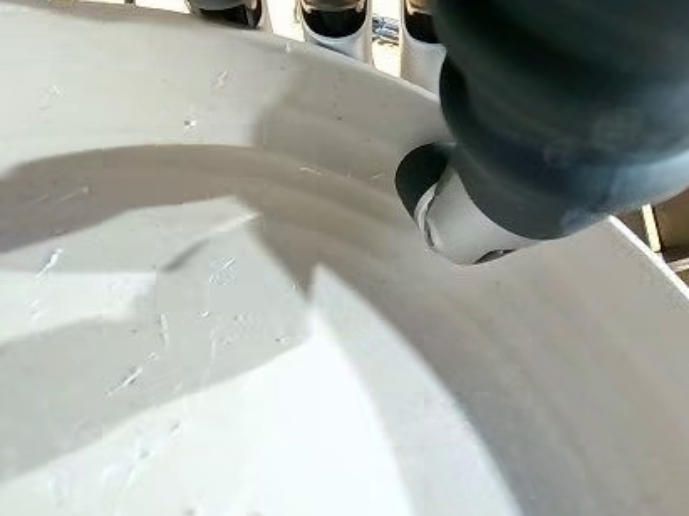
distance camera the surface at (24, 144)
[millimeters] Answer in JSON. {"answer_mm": 123}
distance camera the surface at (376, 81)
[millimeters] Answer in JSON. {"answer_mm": 105}
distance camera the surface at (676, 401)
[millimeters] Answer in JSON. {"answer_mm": 102}
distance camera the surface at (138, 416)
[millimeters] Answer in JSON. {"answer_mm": 112}
